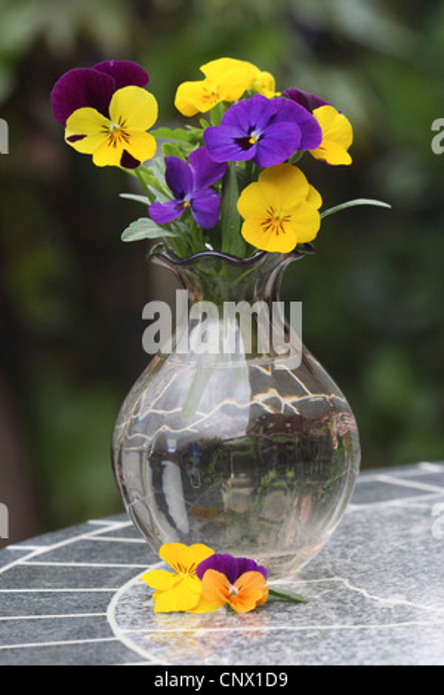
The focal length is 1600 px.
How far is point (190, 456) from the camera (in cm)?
57.9
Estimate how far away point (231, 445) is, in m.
0.577
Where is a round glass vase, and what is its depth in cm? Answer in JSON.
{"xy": [234, 422], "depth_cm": 57.8}
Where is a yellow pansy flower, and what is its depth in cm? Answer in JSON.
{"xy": [222, 85], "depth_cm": 58.1}
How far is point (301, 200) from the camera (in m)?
0.578
